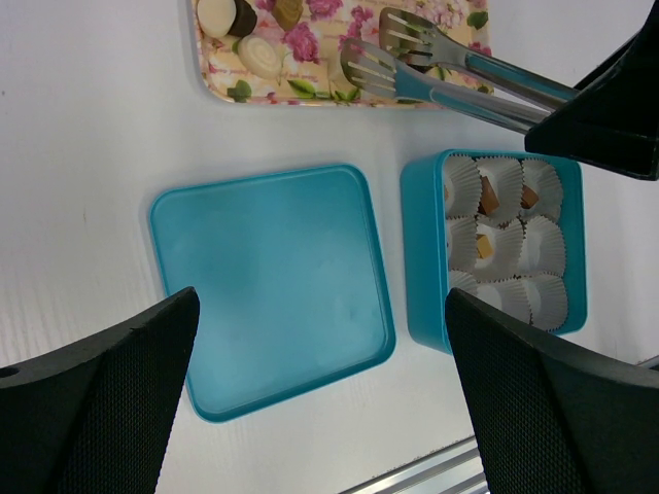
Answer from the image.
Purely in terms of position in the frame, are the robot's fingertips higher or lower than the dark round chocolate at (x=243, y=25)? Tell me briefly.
The robot's fingertips are lower in the frame.
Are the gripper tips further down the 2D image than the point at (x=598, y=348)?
No.
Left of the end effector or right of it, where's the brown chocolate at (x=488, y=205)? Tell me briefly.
Hmm, right.
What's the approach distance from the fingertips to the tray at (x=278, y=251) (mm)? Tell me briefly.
Approx. 137 millimeters.
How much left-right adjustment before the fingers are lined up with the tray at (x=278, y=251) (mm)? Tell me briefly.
Maybe 40 millimeters to the left.
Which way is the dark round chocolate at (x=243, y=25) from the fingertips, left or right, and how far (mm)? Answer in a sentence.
It comes to 63 millimeters to the left.
